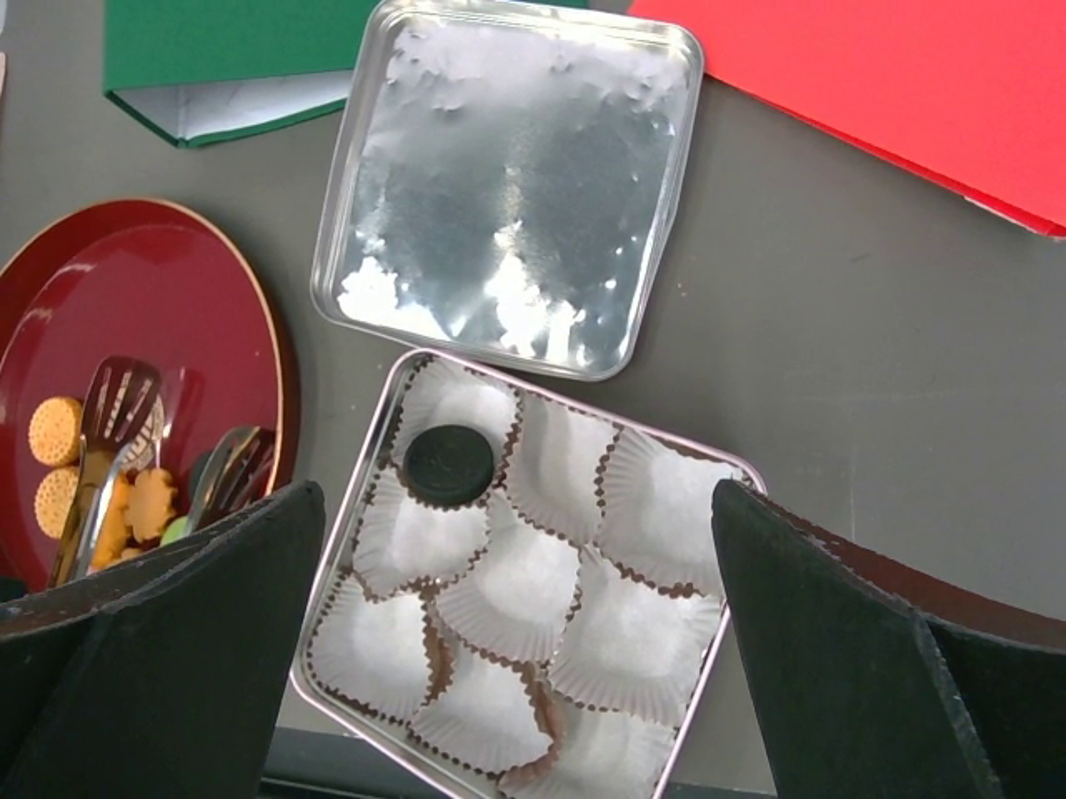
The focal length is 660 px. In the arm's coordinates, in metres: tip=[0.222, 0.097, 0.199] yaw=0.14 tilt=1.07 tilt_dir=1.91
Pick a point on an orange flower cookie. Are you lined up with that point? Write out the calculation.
Orange flower cookie: at (57, 416)
Spot straight below the gripper: (638, 502)
Offset right in the picture ≈ -0.401 m
Offset up in the picture ≈ 0.058 m
Picture right, in the arm's axes = (cos(yaw), sin(yaw)) = (cos(0.14), sin(0.14)) = (0.990, 0.140)
Picture up, in the arm's axes = (-sin(yaw), cos(yaw)) = (-0.140, 0.990)
Move = offset right × picture right + offset up × picture up = -0.401 × (0.990, 0.140) + 0.058 × (-0.140, 0.990) = (-0.405, 0.001) m
New position = tip + move = (0.222, 0.097) + (-0.405, 0.001) = (-0.183, 0.098) m
Length of the move = √((-0.405)² + 0.001²) = 0.405 m
Lined up (within 0.02 m)? 0.405 ≥ 0.02, so no
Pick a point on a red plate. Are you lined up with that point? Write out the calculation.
Red plate: at (139, 278)
Spot straight below the gripper: (638, 502)
Offset right in the picture ≈ -0.349 m
Offset up in the picture ≈ 0.154 m
Picture right, in the arm's axes = (cos(yaw), sin(yaw)) = (cos(0.14), sin(0.14)) = (0.990, 0.140)
Picture up, in the arm's axes = (-sin(yaw), cos(yaw)) = (-0.140, 0.990)
Move = offset right × picture right + offset up × picture up = -0.349 × (0.990, 0.140) + 0.154 × (-0.140, 0.990) = (-0.367, 0.104) m
New position = tip + move = (0.222, 0.097) + (-0.367, 0.104) = (-0.145, 0.201) m
Length of the move = √((-0.367)² + 0.104²) = 0.381 m
Lined up (within 0.02 m)? 0.381 ≥ 0.02, so no
